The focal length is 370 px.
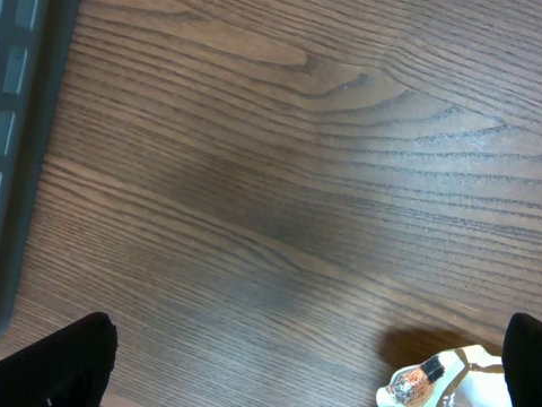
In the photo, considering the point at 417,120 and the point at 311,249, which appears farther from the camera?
the point at 311,249

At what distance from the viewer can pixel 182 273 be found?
0.884ft

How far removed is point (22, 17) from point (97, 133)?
0.255 ft

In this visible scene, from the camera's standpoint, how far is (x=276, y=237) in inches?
10.02

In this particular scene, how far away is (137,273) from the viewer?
0.903ft

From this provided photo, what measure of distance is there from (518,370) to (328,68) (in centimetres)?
20.3

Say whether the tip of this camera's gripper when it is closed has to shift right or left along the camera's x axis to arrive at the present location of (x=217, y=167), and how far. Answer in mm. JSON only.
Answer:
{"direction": "left", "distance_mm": 44}

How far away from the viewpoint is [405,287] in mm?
244

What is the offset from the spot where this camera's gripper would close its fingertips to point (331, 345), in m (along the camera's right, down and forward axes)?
(0.035, 0.067, 0.163)

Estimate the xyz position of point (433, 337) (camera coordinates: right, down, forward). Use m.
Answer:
(0.113, 0.093, 0.245)

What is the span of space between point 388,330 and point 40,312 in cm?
26.1

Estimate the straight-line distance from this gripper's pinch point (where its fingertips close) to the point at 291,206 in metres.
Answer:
0.158

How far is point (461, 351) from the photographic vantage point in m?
0.233

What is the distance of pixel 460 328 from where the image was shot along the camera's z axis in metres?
0.241

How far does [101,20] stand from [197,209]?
0.465 feet

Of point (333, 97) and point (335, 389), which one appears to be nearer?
point (333, 97)

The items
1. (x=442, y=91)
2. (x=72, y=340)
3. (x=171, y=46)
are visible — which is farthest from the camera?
(x=171, y=46)

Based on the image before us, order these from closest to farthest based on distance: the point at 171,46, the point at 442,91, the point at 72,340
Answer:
1. the point at 72,340
2. the point at 442,91
3. the point at 171,46

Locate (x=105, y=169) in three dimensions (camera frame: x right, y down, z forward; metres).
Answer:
(-0.116, -0.024, 0.269)

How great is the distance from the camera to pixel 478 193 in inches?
8.97

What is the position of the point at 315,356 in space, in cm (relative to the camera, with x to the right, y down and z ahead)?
(3.2, 11.0, 26.1)

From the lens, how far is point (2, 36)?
0.227 meters

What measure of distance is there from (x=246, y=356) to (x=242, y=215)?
104 millimetres

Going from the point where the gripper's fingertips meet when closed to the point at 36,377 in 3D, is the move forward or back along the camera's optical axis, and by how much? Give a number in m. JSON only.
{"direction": "back", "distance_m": 0.023}

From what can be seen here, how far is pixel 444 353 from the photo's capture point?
22.9cm

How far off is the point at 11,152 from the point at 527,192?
0.341m

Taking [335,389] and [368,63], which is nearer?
[368,63]
